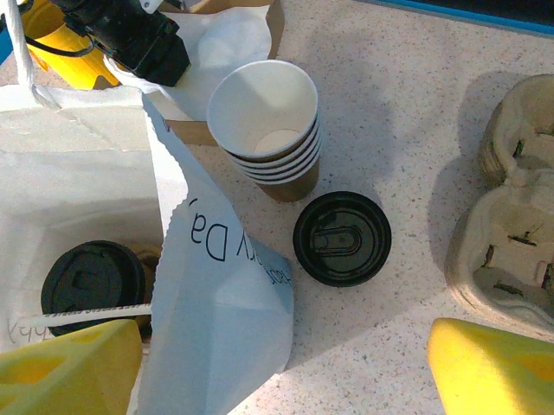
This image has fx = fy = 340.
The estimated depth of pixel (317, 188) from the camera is 0.381 meters.
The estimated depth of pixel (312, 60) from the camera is 0.444 meters.
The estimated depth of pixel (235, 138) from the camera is 0.307 meters.
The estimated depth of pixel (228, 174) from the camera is 0.411 meters.
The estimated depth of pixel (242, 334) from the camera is 0.181 meters.
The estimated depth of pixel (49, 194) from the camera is 0.254 meters.
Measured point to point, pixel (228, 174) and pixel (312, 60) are 0.189 meters apart.
